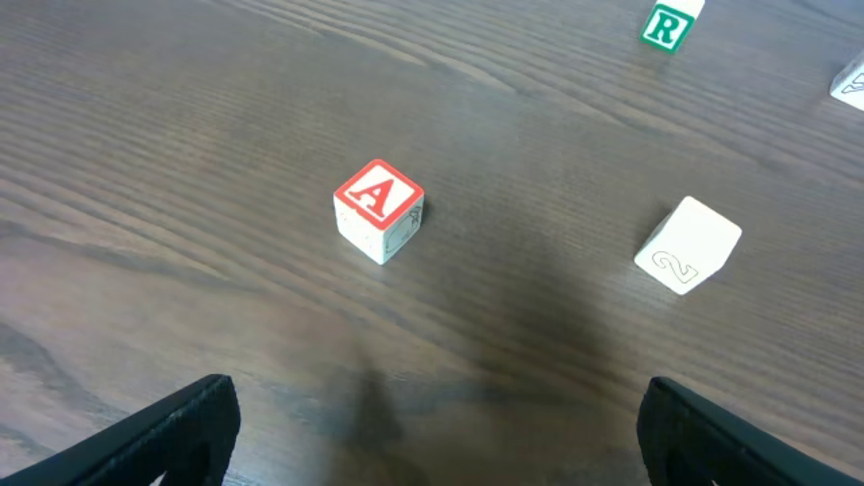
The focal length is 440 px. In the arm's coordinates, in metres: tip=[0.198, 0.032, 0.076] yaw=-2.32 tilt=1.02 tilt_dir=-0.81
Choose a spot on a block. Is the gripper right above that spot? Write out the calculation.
Block: pixel (685, 251)
Spot straight below the gripper: (406, 450)
Error right in the picture ≈ 0.123 m
Error up in the picture ≈ 0.083 m
Picture right, in the arm's axes = (cos(yaw), sin(yaw)) = (cos(-2.32), sin(-2.32)) = (-0.681, -0.732)
Picture up, in the arm's axes = (-sin(yaw), cos(yaw)) = (0.732, -0.681)
Move = error right × picture right + error up × picture up = 0.123 × (-0.681, -0.732) + 0.083 × (0.732, -0.681) = (-0.023, -0.147) m
New position = tip + move = (0.198, 0.032) + (-0.023, -0.147) = (0.175, -0.115) m
Distance to move = √((-0.023)² + (-0.147)²) = 0.149 m
Lined up (within 0.02 m)? 0.149 ≥ 0.02, so no
